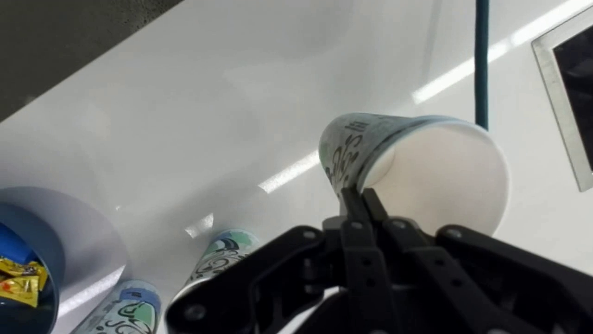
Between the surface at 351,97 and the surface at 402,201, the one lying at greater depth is the surface at 351,97.
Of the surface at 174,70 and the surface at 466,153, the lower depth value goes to the surface at 466,153.
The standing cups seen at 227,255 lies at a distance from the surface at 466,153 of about 21 centimetres.
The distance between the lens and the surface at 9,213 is 32 centimetres.
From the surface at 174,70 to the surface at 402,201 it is 24 centimetres.
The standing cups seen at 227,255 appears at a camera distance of 31 centimetres.
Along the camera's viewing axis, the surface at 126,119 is 33 centimetres out.
